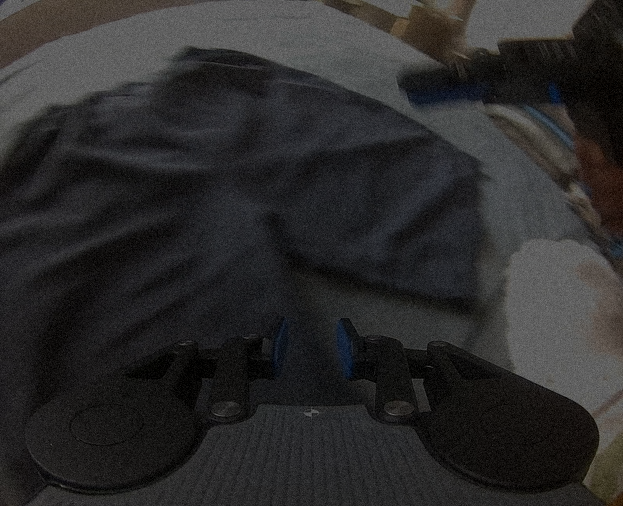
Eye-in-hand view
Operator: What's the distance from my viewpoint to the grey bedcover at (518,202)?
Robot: Roughly 41.1 cm
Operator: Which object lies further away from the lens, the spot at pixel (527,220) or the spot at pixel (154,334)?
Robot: The spot at pixel (527,220)
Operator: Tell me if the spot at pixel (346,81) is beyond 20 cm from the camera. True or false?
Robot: True
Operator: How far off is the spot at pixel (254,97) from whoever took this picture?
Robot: Roughly 30.2 cm
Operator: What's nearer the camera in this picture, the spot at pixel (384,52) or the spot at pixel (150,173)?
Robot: The spot at pixel (150,173)
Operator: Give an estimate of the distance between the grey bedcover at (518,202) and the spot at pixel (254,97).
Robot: Roughly 45.1 cm
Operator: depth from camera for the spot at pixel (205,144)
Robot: Roughly 23.9 cm
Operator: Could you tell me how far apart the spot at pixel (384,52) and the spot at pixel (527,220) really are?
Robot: Roughly 54.4 cm
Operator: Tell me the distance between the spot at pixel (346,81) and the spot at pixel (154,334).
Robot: Roughly 44.7 cm
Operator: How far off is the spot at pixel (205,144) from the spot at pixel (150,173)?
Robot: Roughly 5.8 cm
